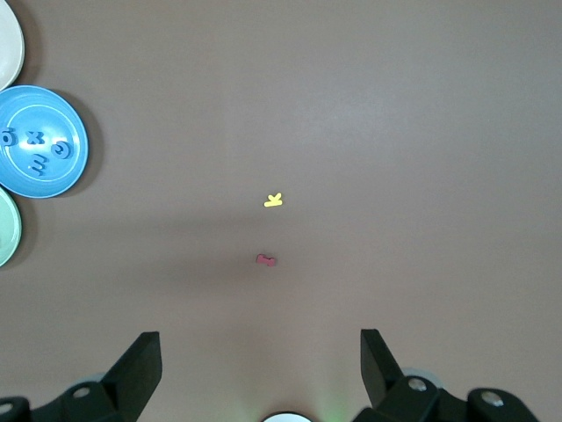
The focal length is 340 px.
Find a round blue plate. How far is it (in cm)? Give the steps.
Location: (44, 140)
Edges: (43, 89), (43, 197)
Size in pixels = 197 - 89 = 108 px
Physical size ~ 19.3 cm
Distance = focal length * physical size / size in pixels = 340 * 19.3 / 108 = 60.8 cm
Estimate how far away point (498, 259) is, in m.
0.640
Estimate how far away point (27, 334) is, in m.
0.693
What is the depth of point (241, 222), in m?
0.642
